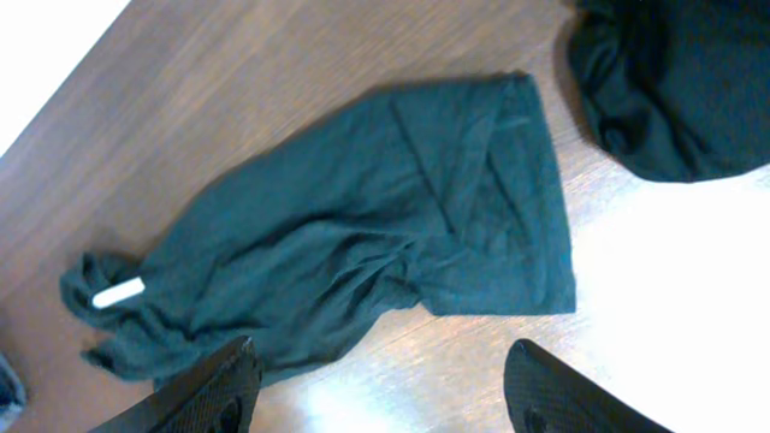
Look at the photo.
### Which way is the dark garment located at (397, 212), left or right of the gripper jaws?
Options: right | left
right

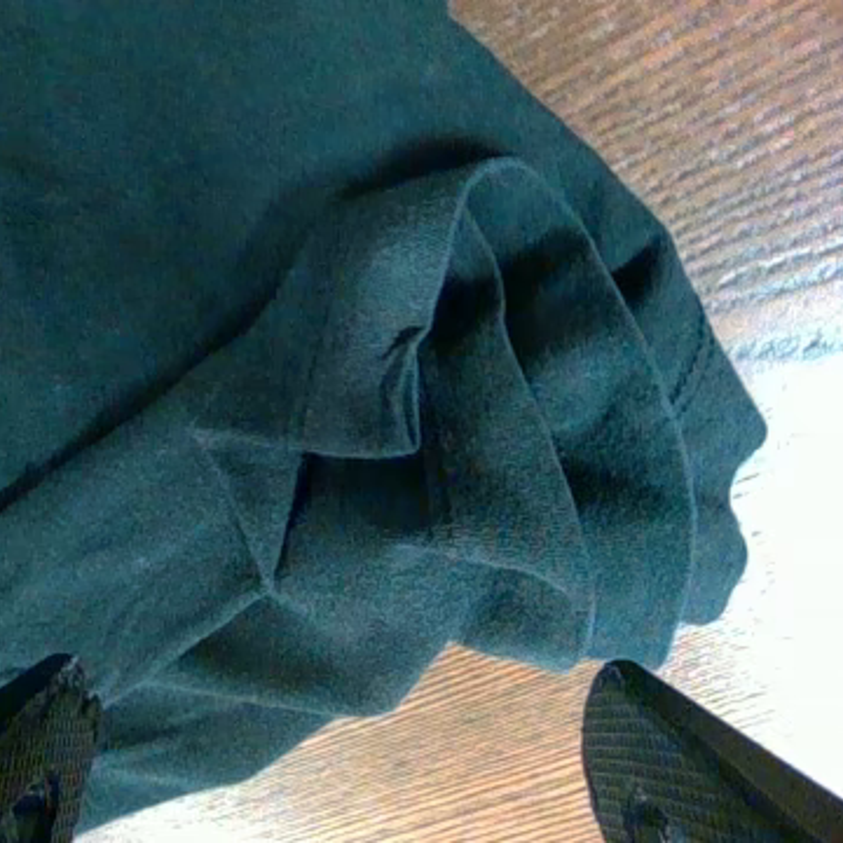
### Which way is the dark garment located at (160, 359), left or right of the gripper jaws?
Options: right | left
left

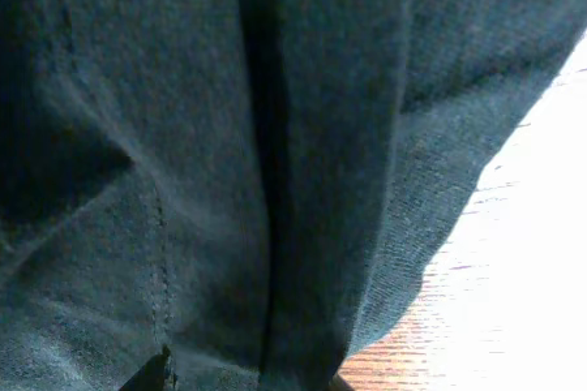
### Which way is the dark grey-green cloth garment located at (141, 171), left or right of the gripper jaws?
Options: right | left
left

